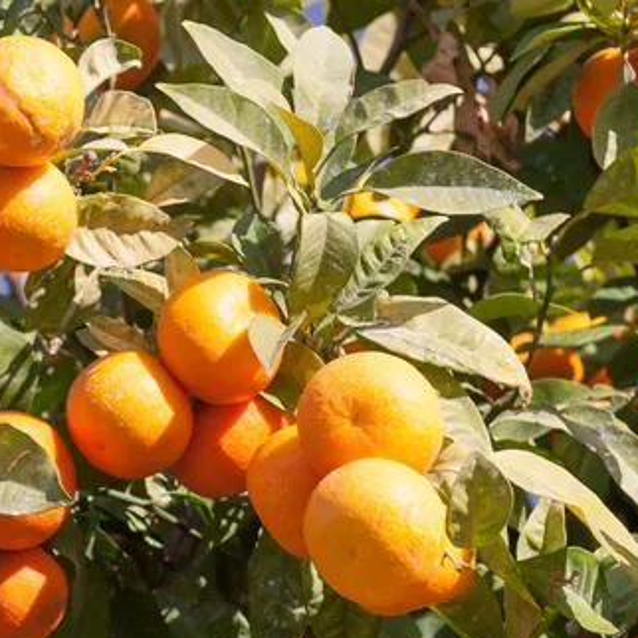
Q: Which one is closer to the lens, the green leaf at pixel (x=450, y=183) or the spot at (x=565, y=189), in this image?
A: the green leaf at pixel (x=450, y=183)
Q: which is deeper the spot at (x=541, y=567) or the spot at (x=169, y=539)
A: the spot at (x=169, y=539)
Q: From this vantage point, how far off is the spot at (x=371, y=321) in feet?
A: 4.0 ft
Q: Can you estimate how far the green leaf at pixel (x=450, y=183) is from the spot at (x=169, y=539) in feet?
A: 1.1 ft
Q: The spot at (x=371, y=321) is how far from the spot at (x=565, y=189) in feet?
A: 1.3 ft
